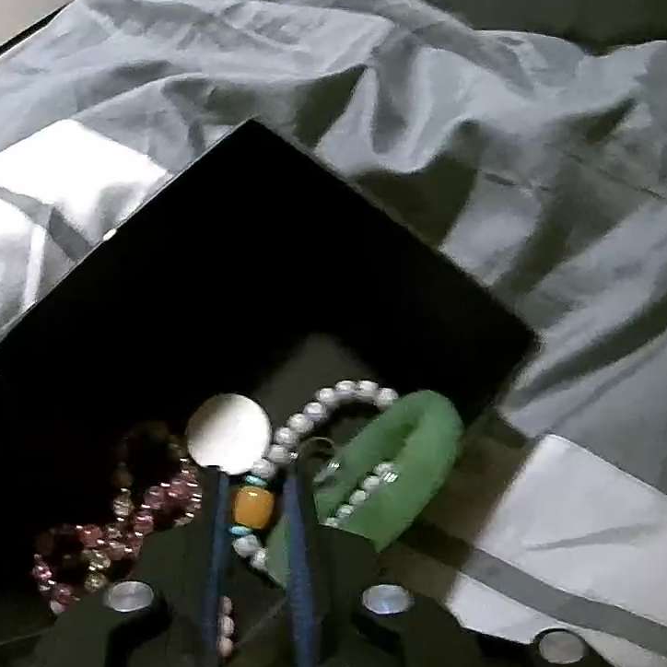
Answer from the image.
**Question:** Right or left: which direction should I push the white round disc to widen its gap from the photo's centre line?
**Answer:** Left.

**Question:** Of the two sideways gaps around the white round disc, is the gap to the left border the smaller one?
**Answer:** Yes.

